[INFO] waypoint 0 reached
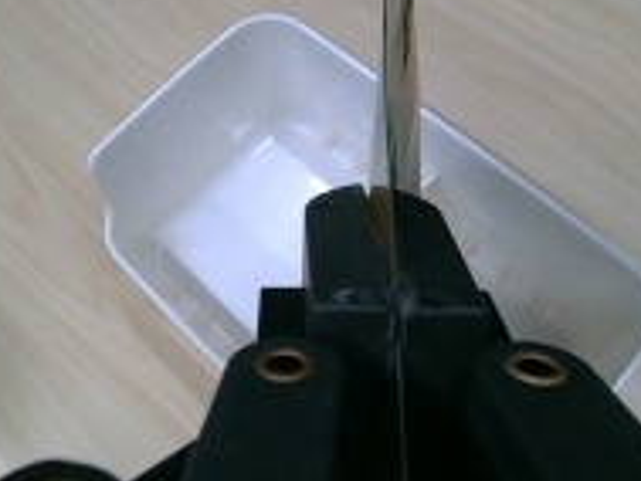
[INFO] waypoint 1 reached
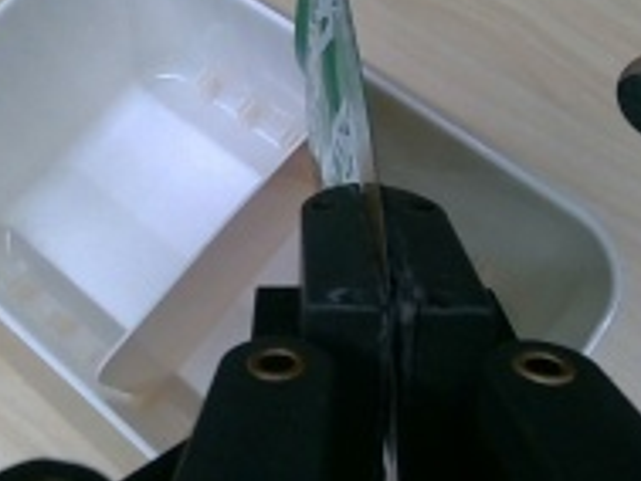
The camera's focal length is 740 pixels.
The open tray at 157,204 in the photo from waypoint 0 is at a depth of 40 centimetres.
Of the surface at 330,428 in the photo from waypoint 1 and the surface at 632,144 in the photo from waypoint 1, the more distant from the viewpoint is the surface at 632,144 in the photo from waypoint 1.
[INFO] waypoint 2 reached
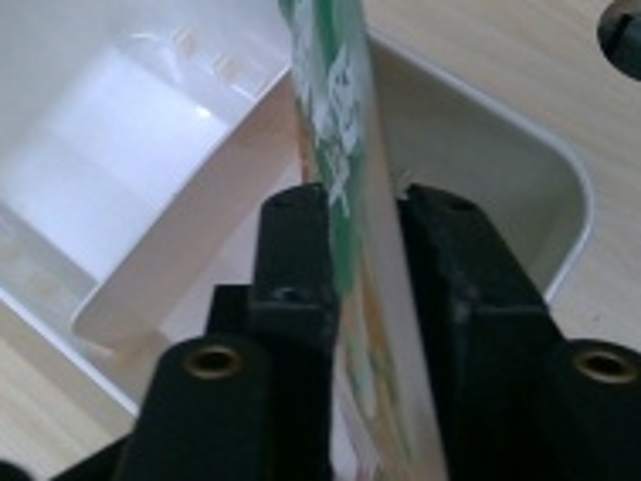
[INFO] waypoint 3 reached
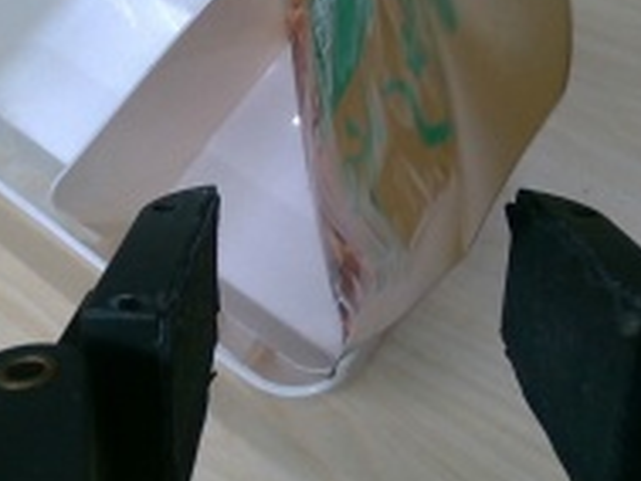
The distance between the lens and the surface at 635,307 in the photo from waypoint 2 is 30 centimetres.
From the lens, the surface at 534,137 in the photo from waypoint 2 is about 22 centimetres away.
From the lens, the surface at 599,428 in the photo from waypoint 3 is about 8 centimetres away.
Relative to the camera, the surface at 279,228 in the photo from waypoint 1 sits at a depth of 31 centimetres.
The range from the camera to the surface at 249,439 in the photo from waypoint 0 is 6 centimetres.
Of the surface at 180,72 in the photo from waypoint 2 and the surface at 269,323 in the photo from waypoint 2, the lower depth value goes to the surface at 269,323 in the photo from waypoint 2.
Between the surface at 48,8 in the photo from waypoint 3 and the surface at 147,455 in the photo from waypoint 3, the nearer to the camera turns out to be the surface at 147,455 in the photo from waypoint 3.
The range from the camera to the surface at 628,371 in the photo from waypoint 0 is 28 centimetres.
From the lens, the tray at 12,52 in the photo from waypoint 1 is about 28 centimetres away.
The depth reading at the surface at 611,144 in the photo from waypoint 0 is 42 centimetres.
